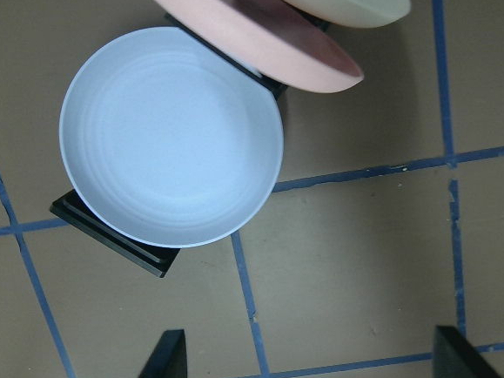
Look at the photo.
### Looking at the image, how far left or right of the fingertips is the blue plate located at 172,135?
Left 0.116 m

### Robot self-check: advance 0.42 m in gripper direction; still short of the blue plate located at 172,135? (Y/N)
N

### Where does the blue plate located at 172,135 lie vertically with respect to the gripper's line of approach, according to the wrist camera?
Up 0.087 m

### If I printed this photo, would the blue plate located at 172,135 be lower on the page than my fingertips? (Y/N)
N

